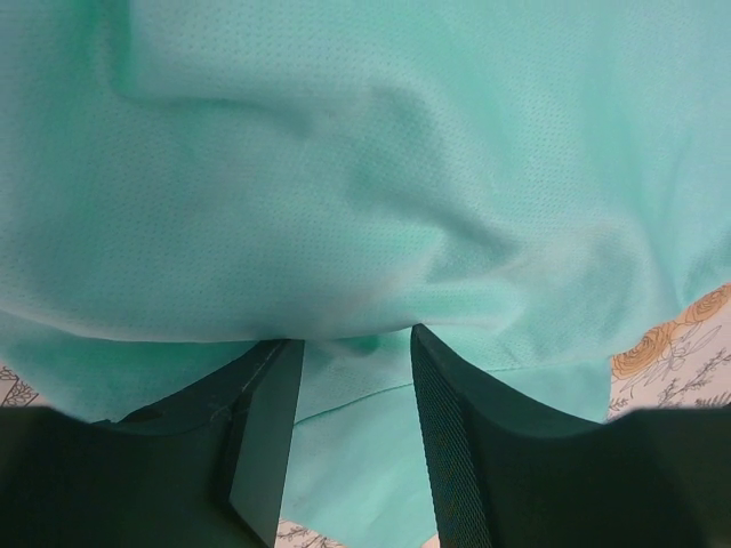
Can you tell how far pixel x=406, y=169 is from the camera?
0.117 m
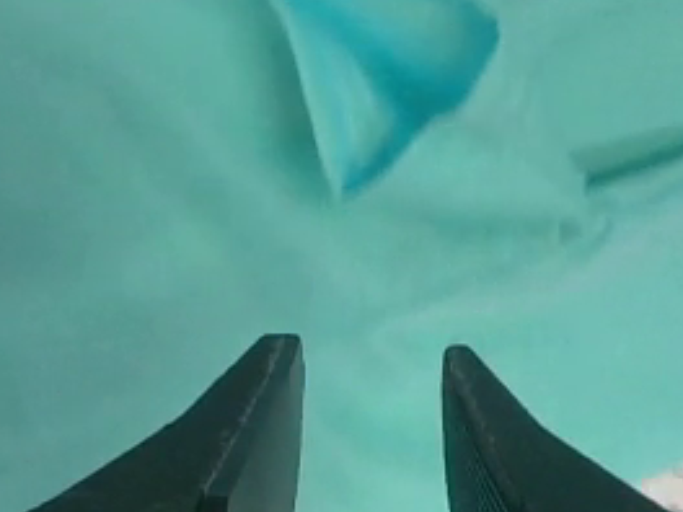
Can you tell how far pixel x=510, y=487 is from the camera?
0.090 m
